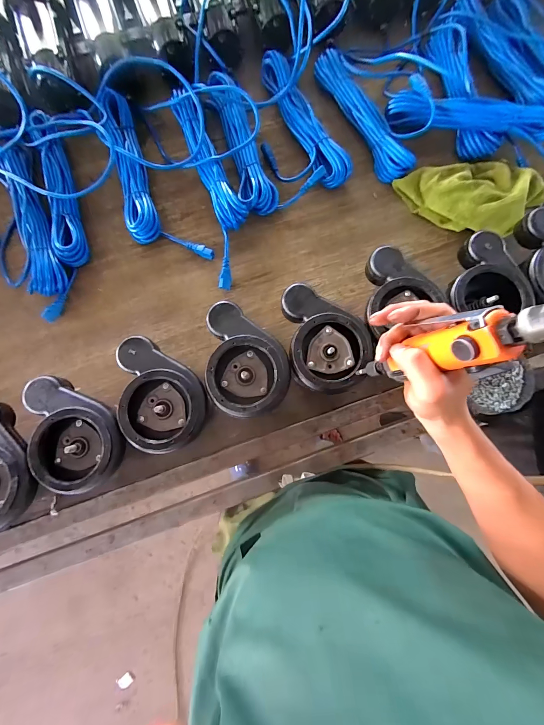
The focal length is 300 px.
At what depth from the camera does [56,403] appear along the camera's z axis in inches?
17.01

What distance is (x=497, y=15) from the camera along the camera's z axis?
738 mm

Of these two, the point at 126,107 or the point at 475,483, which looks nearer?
the point at 475,483

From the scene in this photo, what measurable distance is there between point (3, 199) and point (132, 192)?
1.133 ft

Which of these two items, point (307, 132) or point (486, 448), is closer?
point (486, 448)

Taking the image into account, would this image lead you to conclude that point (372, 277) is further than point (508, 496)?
Yes

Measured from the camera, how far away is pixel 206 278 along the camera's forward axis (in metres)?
0.64

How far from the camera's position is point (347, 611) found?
248mm

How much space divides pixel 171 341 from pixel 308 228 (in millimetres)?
390

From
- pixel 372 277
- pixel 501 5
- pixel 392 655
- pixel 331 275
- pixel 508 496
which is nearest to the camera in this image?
pixel 392 655

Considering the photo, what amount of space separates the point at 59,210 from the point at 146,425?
1.684ft

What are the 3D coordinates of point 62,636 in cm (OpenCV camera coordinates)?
(-88.7, 116.1, 129.2)

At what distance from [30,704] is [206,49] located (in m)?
2.30

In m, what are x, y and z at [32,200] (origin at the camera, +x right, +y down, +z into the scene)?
(-0.501, -0.340, 0.638)

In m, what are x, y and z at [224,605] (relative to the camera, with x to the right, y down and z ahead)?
(-0.056, 0.287, 0.360)

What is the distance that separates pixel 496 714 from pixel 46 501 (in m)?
0.67

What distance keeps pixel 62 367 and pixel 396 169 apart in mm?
835

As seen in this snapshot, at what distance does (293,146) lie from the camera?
0.73 meters

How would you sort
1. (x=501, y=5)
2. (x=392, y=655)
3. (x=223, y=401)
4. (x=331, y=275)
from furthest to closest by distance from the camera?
(x=501, y=5), (x=331, y=275), (x=223, y=401), (x=392, y=655)

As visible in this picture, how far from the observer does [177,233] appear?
671 mm

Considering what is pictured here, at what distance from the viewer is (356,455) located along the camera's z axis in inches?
23.03

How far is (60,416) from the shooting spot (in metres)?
0.42

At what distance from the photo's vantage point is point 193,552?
4.314ft
